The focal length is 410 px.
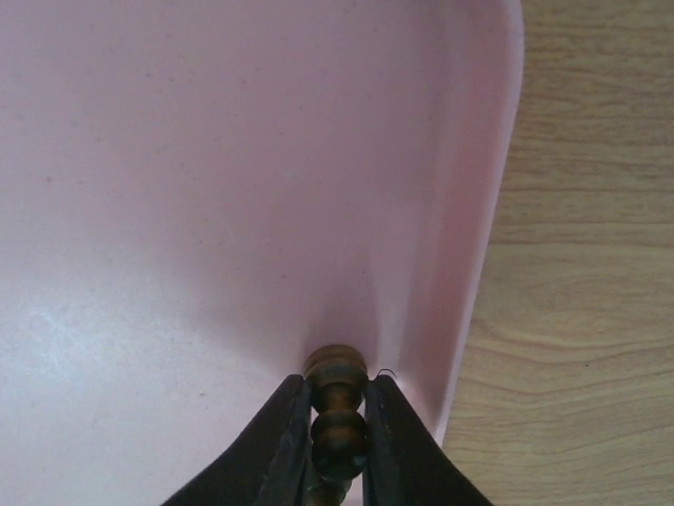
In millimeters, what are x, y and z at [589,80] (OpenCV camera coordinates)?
(50, -34, 82)

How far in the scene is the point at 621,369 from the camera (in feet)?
0.38

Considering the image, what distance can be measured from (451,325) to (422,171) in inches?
1.30

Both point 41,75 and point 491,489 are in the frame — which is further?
point 491,489

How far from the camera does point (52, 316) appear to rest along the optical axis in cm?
8.6

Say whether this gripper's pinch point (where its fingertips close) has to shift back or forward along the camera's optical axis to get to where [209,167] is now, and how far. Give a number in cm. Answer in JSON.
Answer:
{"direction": "back", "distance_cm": 1.8}

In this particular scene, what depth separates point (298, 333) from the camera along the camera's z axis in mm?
95

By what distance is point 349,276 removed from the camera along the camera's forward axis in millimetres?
90

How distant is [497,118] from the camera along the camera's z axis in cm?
7.0

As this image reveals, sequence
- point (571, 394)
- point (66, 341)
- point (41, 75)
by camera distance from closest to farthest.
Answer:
point (41, 75)
point (66, 341)
point (571, 394)

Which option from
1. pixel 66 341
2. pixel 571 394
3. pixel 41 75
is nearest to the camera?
pixel 41 75

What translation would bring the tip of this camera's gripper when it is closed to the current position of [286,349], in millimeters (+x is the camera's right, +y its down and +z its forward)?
(-13, -11, 1)

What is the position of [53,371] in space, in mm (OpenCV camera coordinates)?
(-63, 27, 91)

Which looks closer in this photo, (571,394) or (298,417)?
(298,417)

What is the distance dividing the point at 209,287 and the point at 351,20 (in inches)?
2.29

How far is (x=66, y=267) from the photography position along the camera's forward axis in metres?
0.08

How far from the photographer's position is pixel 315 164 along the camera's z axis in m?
0.08

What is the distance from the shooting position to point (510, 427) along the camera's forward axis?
0.12m

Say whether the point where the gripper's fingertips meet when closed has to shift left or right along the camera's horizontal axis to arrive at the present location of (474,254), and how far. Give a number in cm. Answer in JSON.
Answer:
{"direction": "right", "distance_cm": 2.6}

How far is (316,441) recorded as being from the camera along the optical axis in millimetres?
80

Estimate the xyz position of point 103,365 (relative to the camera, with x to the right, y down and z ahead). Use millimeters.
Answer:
(-53, 25, 92)

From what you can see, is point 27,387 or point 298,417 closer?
point 298,417

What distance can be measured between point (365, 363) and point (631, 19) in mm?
89

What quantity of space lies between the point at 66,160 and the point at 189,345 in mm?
45

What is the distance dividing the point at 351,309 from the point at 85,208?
0.188 feet

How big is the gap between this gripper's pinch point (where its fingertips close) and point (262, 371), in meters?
0.02

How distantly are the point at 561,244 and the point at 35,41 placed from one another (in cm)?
11.1
